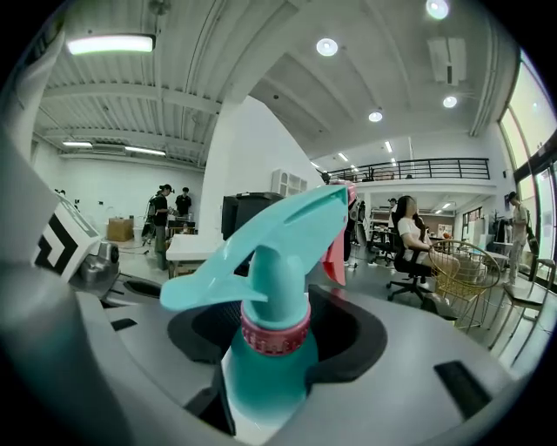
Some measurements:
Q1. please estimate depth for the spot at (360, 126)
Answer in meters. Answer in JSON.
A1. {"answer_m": 4.36}

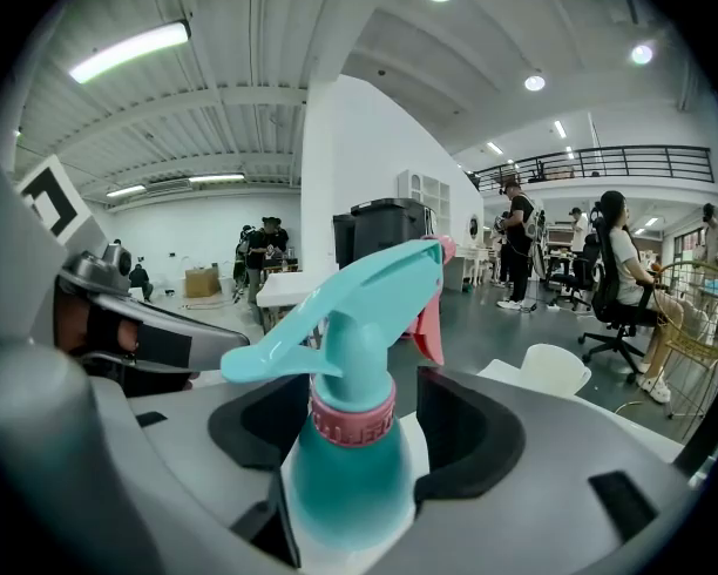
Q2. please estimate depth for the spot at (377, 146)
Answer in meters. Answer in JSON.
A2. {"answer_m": 2.07}

